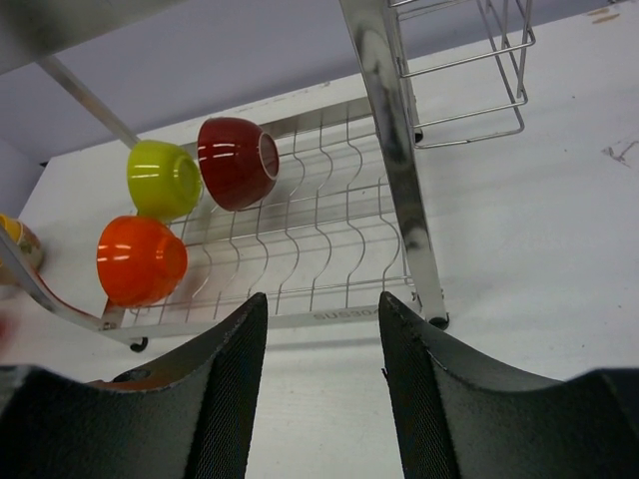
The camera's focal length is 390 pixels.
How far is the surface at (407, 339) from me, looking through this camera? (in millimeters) Roughly 99 mm.
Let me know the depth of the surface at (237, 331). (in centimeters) Approximately 10.2 cm.
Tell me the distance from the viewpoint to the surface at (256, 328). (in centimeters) That's 12.1 cm.
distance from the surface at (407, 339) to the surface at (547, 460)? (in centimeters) Estimated: 5.5 cm.
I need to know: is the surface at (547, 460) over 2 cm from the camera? yes
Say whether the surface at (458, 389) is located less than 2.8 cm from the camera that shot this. no
